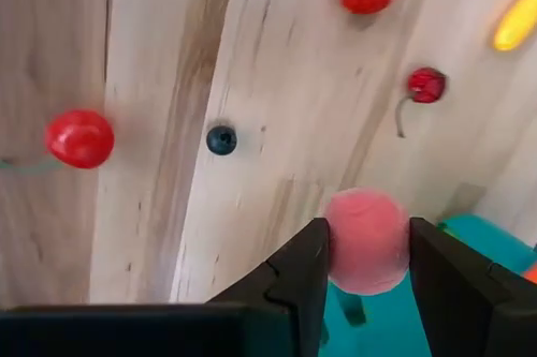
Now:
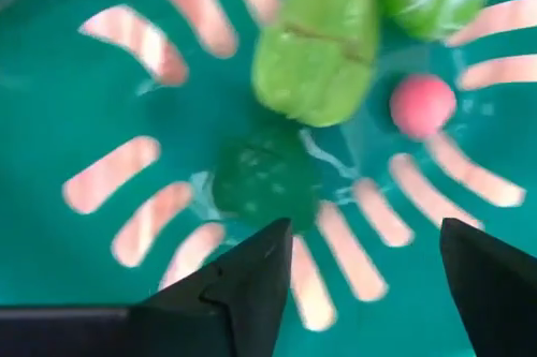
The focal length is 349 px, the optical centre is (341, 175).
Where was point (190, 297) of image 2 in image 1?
on the gripper
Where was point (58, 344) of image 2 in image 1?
on the gripper
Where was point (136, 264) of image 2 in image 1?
out of view
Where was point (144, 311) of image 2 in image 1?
on the gripper
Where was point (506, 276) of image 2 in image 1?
on the gripper
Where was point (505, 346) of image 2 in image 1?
on the gripper
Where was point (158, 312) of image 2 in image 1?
on the gripper
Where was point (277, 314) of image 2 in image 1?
on the gripper
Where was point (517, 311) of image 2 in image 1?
on the gripper
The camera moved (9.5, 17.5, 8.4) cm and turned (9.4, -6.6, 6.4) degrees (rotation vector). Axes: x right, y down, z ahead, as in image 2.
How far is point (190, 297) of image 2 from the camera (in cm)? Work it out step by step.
Same point in image 1: it moves with the camera, so can't triangulate
Depth ≈ 5.9 cm
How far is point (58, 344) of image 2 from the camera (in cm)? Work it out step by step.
Same point in image 1: it moves with the camera, so can't triangulate
Depth ≈ 3.6 cm
